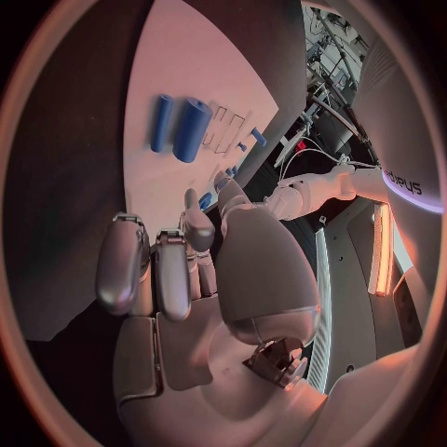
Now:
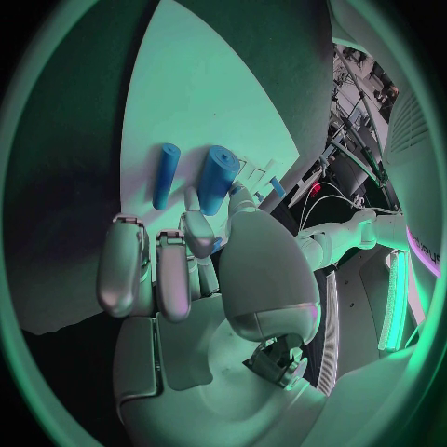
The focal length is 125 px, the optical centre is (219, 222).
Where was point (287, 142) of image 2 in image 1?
[264, 94]
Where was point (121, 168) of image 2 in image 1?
[126, 116]
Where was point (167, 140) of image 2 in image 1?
[162, 91]
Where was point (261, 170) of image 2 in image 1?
[240, 117]
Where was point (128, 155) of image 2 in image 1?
[132, 105]
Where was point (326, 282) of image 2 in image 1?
[315, 239]
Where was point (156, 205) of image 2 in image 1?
[155, 147]
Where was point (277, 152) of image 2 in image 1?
[256, 103]
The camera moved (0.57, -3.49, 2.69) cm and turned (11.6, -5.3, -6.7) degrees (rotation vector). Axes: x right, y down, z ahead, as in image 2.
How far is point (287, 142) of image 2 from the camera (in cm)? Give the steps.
Same point in image 1: (264, 94)
Lens distortion: too large to triangulate
Depth ≈ 19.6 cm
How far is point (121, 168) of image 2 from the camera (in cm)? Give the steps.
Same point in image 1: (126, 116)
Lens distortion: too large to triangulate
Depth ≈ 7.3 cm
